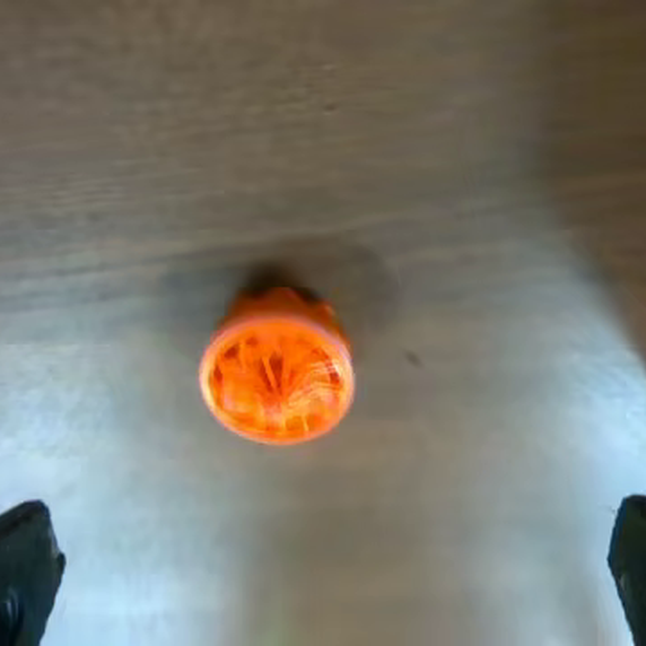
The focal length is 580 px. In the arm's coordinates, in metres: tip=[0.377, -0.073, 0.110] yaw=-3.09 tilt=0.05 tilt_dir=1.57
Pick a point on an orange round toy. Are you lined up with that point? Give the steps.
Orange round toy: at (277, 375)
Where the gripper would land: (342, 254)
Gap right in the image ≈ -0.022 m
Gap up in the image ≈ -0.034 m
Image right, in the arm's axes = (cos(yaw), sin(yaw)) = (cos(-3.09), sin(-3.09)) = (-0.999, -0.052)
Image up, in the arm's axes = (-sin(yaw), cos(yaw)) = (0.052, -0.999)
Move = gap right × image right + gap up × image up = -0.022 × (-0.999, -0.052) + (-0.034) × (0.052, -0.999) = (0.020, 0.035) m
New position = tip + move = (0.377, -0.073) + (0.020, 0.035) = (0.397, -0.038) m
Distance to move = √(0.020² + 0.035²) = 0.040 m
Lined up (within 0.02 m)? 0.040 ≥ 0.02, so no
